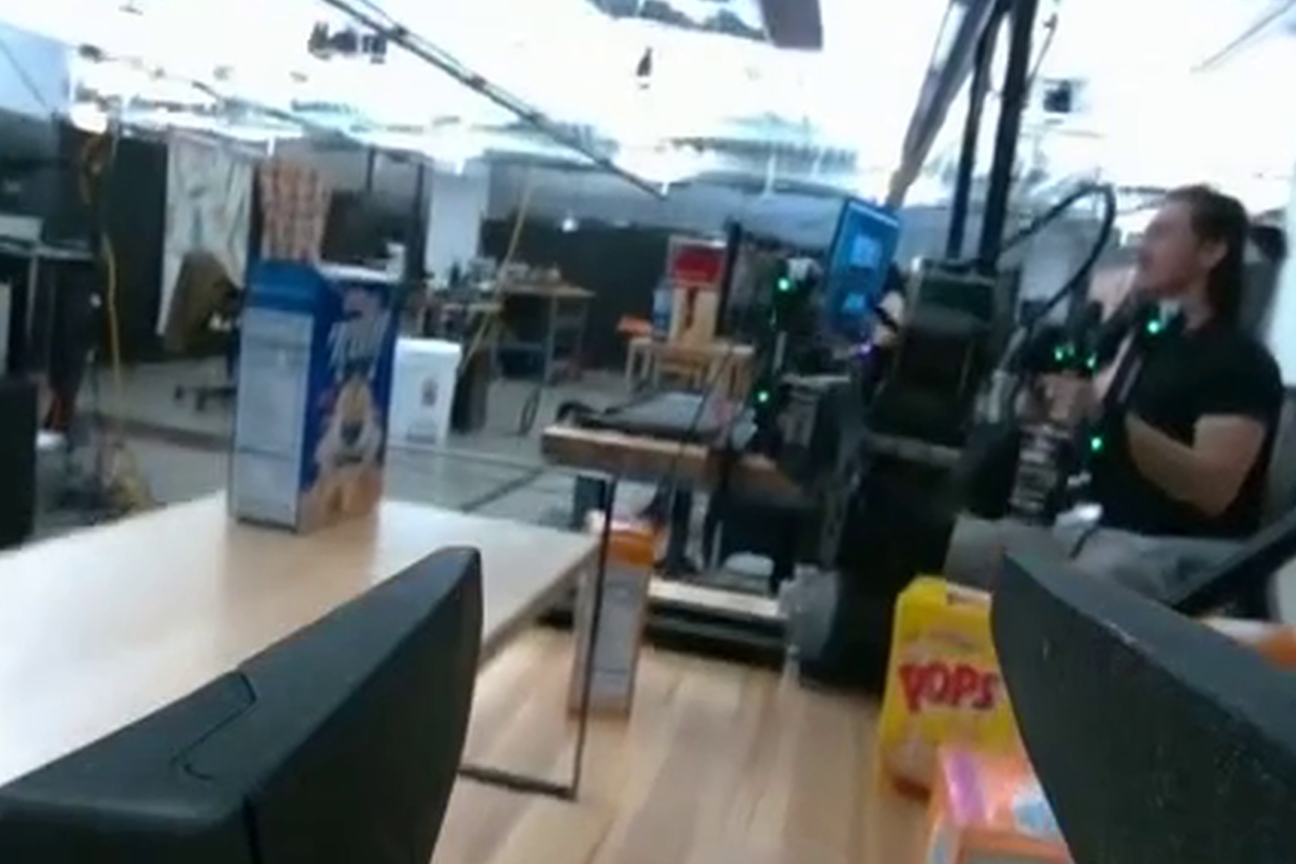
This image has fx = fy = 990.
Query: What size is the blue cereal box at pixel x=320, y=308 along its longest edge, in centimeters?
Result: around 12.2 cm
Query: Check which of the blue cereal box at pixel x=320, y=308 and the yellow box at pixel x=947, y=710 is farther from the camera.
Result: the yellow box
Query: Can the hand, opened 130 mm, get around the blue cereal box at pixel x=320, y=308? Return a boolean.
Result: true
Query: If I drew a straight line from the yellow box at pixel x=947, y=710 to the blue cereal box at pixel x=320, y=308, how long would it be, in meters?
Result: around 0.409 m
